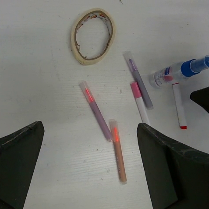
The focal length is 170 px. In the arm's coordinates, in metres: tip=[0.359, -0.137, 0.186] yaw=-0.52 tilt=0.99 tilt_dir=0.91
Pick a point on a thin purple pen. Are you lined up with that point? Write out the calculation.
Thin purple pen: at (99, 116)
Going straight down, the gripper lands at: (74, 124)
Error right in the picture ≈ 0.044 m
Error up in the picture ≈ 0.015 m
Picture right, in the arm's axes = (cos(yaw), sin(yaw)) = (cos(-0.52), sin(-0.52)) = (0.868, -0.497)
Picture up, in the arm's axes = (-sin(yaw), cos(yaw)) = (0.497, 0.868)
Move = error right * picture right + error up * picture up = 0.044 * (0.868, -0.497) + 0.015 * (0.497, 0.868) = (0.046, -0.009) m
Goal = tip + move = (0.359, -0.137) + (0.046, -0.009) = (0.405, -0.146) m
Length of the move = sqrt(0.046^2 + (-0.009)^2) = 0.047 m
Lined up (within 0.02 m)? 0.047 >= 0.02, so no
